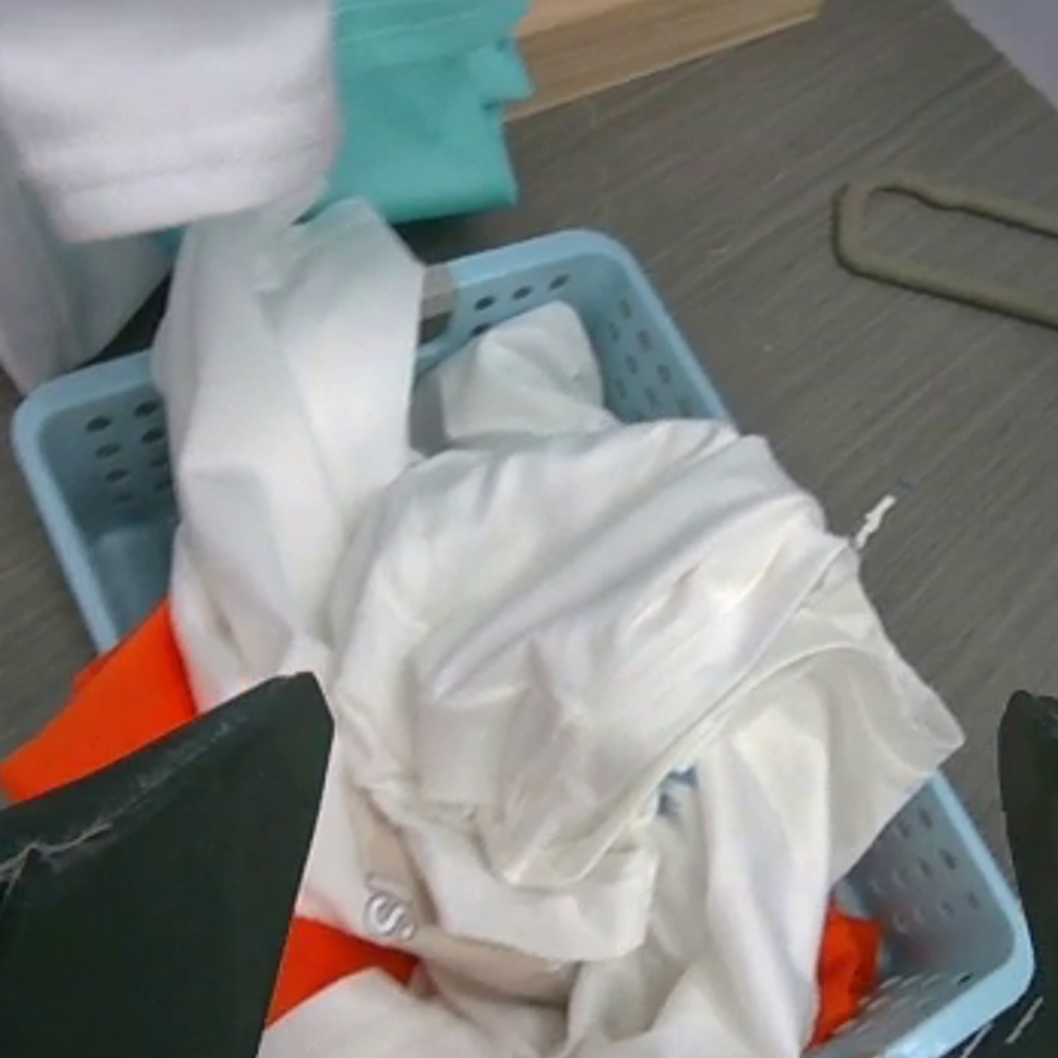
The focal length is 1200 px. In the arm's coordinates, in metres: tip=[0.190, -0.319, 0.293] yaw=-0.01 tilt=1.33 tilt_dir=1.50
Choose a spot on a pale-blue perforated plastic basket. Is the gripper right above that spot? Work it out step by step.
Pale-blue perforated plastic basket: at (92, 460)
Going straight down, the gripper lands at: (478, 924)
Offset right in the image ~ -0.127 m
Offset up in the image ~ 0.142 m
Image right, in the arm's axes = (cos(yaw), sin(yaw)) = (cos(-0.01), sin(-0.01)) = (1.000, -0.010)
Image up, in the arm's axes = (-sin(yaw), cos(yaw)) = (0.010, 1.000)
Move = offset right * image right + offset up * image up = -0.127 * (1.000, -0.010) + 0.142 * (0.010, 1.000) = (-0.126, 0.143) m
Target = tip + move = (0.190, -0.319) + (-0.126, 0.143) = (0.064, -0.176) m
Length of the move = sqrt((-0.126)**2 + 0.143**2) = 0.191 m
Lined up (within 0.02 m)? 0.191 >= 0.02, so no
